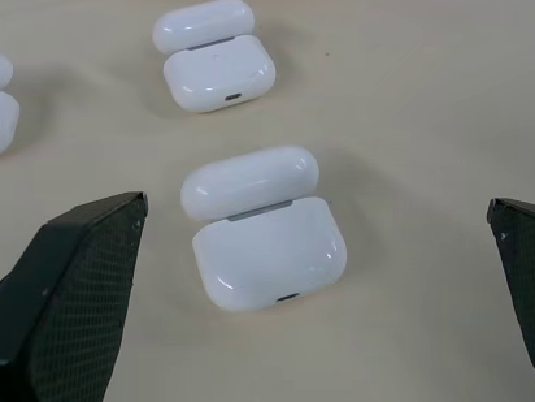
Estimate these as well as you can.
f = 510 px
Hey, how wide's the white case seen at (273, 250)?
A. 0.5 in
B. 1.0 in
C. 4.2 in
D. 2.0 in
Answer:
D. 2.0 in
